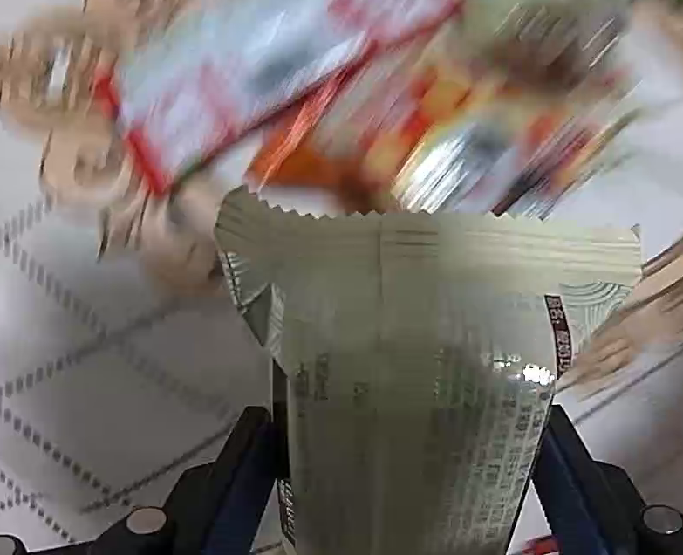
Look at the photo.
**Question:** Estimate depth: the blurry red-and-white packet seen at column 256, row 75. I need it in centimetres.
**Answer:** 21.3 centimetres

**Question:** Work out how far the pale silver-green snack packet seen at column 414, row 407 is from the camera's viewpoint. I need it in centimetres.
**Answer:** 9.2 centimetres

**Question:** From the blurry red-and-white packet seen at column 256, row 75, how far is the pale silver-green snack packet seen at column 414, row 407? I need it in centimetres.
**Answer:** 16.9 centimetres

**Question:** Along the viewing direction, how far away is the spot at column 138, row 33? I need it in centimetres.
**Answer:** 21.3 centimetres

**Question:** What depth would a depth sensor at the camera report for the spot at column 326, row 4? I need it in centimetres.
**Answer:** 20.9 centimetres

